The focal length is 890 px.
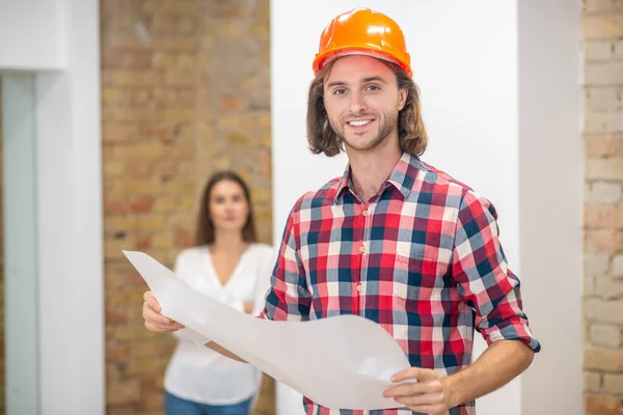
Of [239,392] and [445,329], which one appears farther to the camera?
[239,392]

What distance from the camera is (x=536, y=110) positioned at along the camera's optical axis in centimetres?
264

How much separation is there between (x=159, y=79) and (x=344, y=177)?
9.84ft

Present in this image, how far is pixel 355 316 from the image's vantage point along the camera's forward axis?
135 cm

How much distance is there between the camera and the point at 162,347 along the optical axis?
15.2 ft

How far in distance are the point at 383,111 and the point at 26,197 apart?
2916 mm

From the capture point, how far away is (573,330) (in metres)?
2.87

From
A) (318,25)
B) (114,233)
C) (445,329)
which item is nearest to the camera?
(445,329)

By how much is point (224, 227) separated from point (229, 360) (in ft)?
1.95

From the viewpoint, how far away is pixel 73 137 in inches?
160

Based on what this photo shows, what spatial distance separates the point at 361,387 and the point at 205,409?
231cm

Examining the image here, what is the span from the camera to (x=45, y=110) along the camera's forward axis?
4.13 metres

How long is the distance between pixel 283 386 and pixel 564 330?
96 centimetres

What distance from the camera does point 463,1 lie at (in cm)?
261

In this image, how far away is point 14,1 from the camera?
150 inches

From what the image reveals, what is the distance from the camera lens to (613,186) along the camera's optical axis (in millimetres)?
2854

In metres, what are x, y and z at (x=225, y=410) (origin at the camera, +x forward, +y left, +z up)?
(3.59, 0.34, -0.82)

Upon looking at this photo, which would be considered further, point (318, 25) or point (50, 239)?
point (50, 239)

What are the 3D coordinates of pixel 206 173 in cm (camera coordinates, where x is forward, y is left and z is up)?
(467, 55, 18)

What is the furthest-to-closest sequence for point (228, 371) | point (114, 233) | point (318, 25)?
point (114, 233), point (228, 371), point (318, 25)

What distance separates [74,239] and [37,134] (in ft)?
1.73

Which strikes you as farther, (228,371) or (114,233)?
(114,233)

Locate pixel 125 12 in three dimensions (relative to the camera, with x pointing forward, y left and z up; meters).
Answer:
(4.39, 0.92, 0.96)
